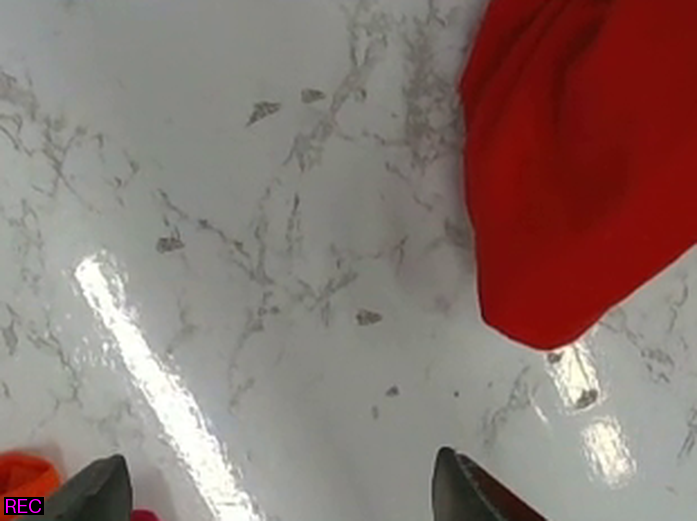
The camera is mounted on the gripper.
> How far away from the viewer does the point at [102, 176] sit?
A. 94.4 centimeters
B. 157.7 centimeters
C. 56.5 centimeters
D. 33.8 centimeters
D
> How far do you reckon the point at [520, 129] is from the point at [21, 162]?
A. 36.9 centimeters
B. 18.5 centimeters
B
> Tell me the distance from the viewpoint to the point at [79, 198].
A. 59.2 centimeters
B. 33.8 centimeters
B
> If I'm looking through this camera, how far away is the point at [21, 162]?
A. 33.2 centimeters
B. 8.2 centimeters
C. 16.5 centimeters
A
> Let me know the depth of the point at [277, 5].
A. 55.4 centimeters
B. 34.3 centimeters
B
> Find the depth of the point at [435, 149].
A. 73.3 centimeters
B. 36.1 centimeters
B
